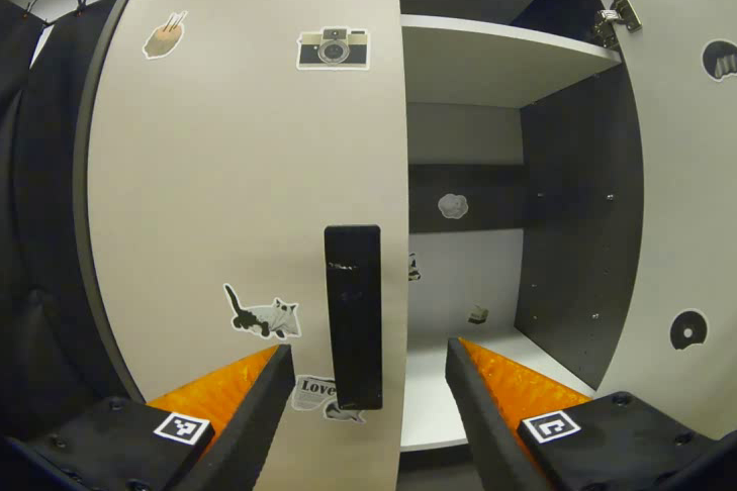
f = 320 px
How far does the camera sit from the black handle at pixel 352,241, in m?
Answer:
0.171 metres
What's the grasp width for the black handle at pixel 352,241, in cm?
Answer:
2.9 centimetres
